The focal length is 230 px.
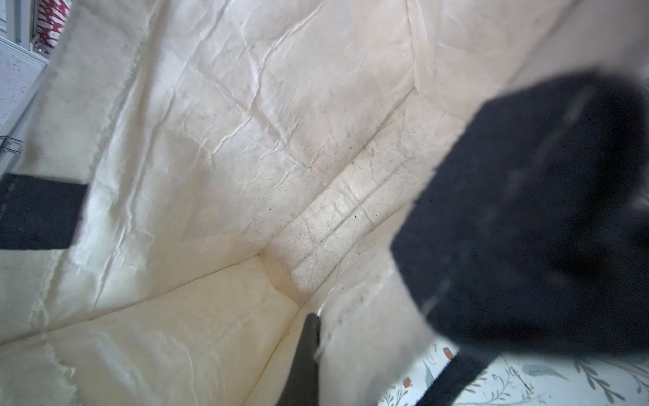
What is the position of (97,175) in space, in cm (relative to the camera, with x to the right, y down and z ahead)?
(-10.9, -1.0, 11.0)

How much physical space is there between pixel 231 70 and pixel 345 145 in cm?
15.3

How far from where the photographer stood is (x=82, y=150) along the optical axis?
0.337 ft

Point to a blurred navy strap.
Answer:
[526, 210]

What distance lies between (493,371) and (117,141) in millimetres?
298

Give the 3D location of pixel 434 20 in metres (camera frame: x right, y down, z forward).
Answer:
(0.069, -0.102, 0.139)

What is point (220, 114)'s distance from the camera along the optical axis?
0.138 metres

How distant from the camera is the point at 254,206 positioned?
9.75 inches

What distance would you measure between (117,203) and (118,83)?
5.8cm

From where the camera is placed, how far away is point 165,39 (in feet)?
0.377

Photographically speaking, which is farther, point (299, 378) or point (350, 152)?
point (350, 152)

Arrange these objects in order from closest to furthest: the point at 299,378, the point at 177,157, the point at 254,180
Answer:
the point at 299,378
the point at 177,157
the point at 254,180

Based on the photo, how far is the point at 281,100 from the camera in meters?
0.160

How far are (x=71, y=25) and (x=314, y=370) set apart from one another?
158 mm

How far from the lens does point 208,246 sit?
0.232m

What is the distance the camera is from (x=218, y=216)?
0.732 ft

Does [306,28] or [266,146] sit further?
[266,146]

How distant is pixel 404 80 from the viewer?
20.3 centimetres
